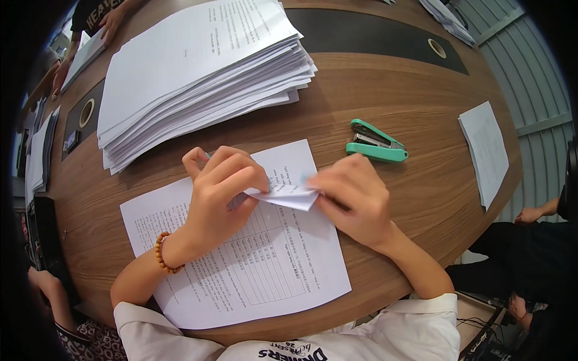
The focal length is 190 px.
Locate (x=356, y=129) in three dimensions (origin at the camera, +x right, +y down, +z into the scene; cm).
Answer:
(8.2, -7.3, 23.9)

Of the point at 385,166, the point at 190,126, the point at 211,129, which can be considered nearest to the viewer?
the point at 190,126

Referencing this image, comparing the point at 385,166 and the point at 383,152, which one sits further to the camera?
the point at 385,166

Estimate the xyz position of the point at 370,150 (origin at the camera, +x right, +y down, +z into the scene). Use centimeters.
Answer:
(9.3, -4.1, 22.1)

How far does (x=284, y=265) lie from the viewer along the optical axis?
0.211m

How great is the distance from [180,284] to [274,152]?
224 millimetres

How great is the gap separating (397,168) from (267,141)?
18.9cm

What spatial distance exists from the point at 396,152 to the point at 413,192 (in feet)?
0.247

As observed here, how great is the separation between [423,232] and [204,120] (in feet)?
1.169

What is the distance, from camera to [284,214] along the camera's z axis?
21.6cm

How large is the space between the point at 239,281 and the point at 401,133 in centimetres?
31.6

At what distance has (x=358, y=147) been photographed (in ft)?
0.720

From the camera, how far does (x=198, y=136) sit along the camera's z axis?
213 mm

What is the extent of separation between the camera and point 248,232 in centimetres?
21.0

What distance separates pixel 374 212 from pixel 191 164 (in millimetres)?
187

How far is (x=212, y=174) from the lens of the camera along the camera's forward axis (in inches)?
6.13

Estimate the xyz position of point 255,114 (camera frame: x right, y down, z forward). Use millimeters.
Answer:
(-54, -89, 226)

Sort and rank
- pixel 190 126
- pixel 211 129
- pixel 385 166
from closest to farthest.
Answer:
1. pixel 190 126
2. pixel 211 129
3. pixel 385 166

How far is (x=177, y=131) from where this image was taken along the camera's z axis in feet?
0.605

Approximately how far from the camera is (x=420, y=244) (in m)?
0.247

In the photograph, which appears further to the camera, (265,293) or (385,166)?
(385,166)

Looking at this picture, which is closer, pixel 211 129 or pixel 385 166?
pixel 211 129

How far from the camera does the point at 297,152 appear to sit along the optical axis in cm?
22.3
